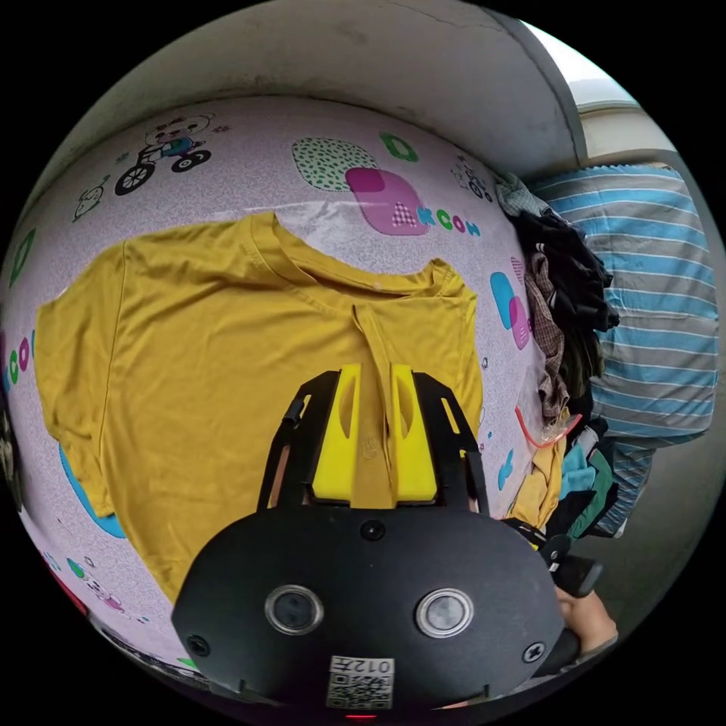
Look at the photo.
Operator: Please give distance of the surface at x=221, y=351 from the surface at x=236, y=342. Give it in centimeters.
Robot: 1.8 centimetres
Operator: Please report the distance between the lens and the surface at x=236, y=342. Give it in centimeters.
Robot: 19.3 centimetres
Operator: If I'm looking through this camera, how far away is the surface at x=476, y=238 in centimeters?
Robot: 43.2 centimetres
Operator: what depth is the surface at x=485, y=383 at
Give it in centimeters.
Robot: 41.0 centimetres
